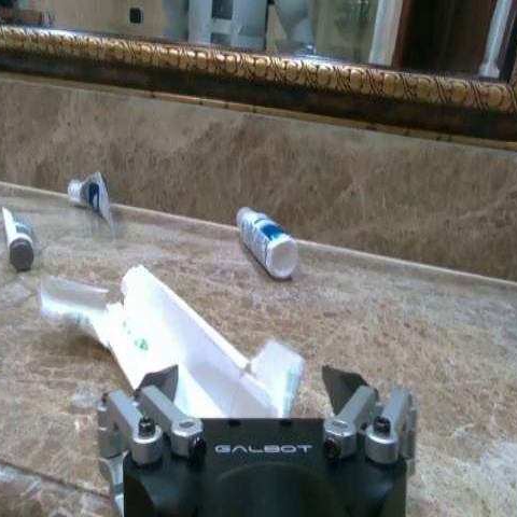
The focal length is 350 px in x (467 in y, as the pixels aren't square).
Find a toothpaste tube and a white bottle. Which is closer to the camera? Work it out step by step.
Toothpaste tube: pixel (17, 238), depth ≈ 34.5 cm
White bottle: pixel (267, 242), depth ≈ 38.1 cm
Depths: 34.5 < 38.1
Answer: toothpaste tube
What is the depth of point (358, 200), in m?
0.463
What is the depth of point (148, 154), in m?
0.512
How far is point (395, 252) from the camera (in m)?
0.468
